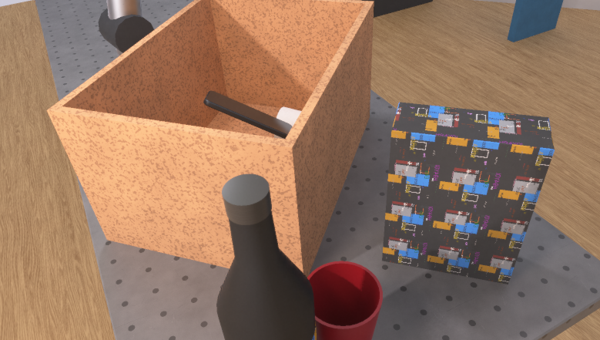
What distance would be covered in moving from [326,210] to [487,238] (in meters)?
0.215

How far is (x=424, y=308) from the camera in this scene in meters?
0.570

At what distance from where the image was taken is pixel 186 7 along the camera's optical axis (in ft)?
2.563

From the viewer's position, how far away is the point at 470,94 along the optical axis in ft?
8.724

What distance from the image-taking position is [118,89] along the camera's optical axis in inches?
25.30

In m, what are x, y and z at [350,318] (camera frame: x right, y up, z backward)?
(0.058, -0.169, -0.539)

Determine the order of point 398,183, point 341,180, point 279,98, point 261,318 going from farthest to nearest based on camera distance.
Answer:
point 279,98
point 341,180
point 398,183
point 261,318

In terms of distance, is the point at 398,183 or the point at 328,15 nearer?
the point at 398,183

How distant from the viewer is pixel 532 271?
60.0 centimetres

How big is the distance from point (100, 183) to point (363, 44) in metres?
0.429

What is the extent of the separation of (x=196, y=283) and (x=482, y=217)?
1.190 feet

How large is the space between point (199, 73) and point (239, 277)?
22.68 inches

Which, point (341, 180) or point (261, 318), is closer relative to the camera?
point (261, 318)

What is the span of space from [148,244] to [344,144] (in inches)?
12.41

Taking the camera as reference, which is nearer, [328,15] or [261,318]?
[261,318]

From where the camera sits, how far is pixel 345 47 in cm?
63.1

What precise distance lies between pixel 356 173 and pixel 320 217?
160 mm

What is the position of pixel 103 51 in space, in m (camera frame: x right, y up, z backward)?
(-0.493, 0.298, -1.193)

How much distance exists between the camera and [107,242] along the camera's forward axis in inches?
26.98

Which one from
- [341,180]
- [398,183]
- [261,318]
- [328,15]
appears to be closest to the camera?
[261,318]

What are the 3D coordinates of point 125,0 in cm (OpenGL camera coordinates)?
(-29.5, 28.7, -80.3)

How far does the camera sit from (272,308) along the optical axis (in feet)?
1.105

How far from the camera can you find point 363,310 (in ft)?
1.699
